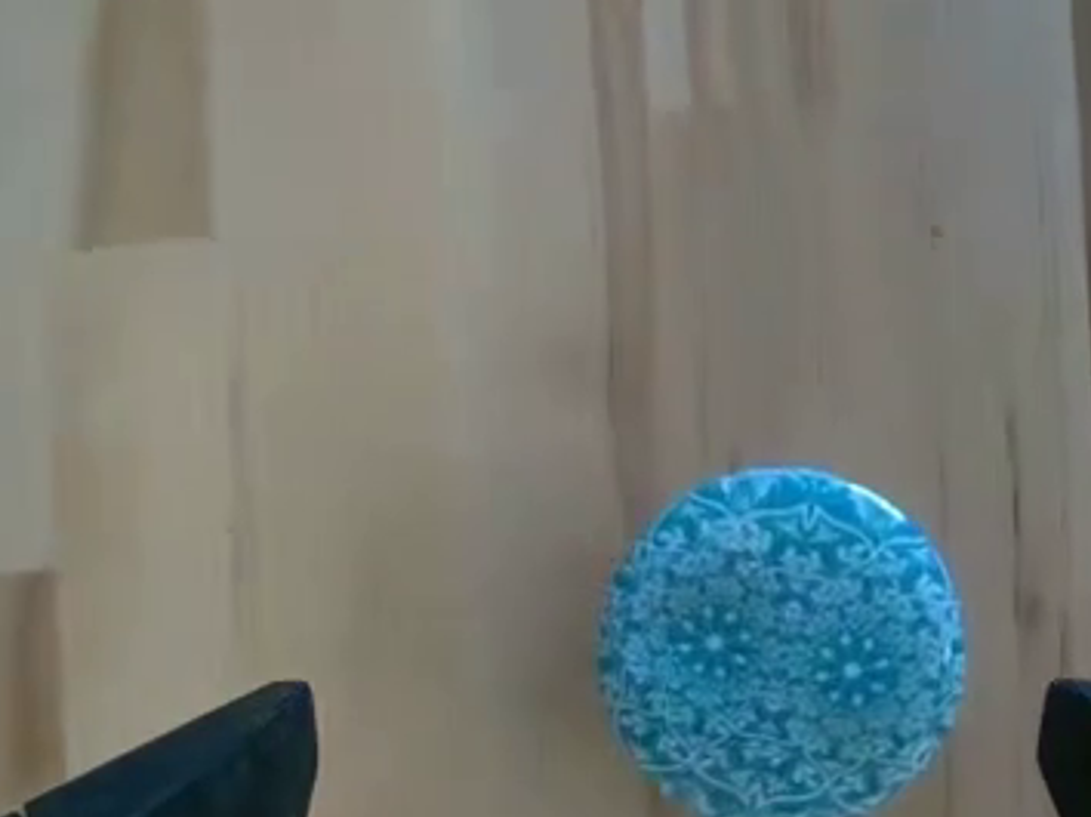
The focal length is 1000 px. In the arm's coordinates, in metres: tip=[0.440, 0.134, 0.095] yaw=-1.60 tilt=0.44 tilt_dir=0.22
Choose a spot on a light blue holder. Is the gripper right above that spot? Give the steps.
Light blue holder: at (781, 624)
Going straight down, the gripper lands at: (707, 685)
Offset right in the image ≈ 0.012 m
Offset up in the image ≈ 0.010 m
Image right, in the arm's axes = (cos(yaw), sin(yaw)) = (cos(-1.60), sin(-1.60)) = (-0.029, -1.000)
Image up, in the arm's axes = (-sin(yaw), cos(yaw)) = (1.000, -0.029)
Move = offset right * image right + offset up * image up = 0.012 * (-0.029, -1.000) + 0.010 * (1.000, -0.029) = (0.010, -0.012) m
Goal = tip + move = (0.440, 0.134) + (0.010, -0.012) = (0.450, 0.122) m
Length of the move = sqrt(0.010^2 + (-0.012)^2) = 0.016 m
Lined up (within 0.02 m)? 0.016 < 0.02, so yes
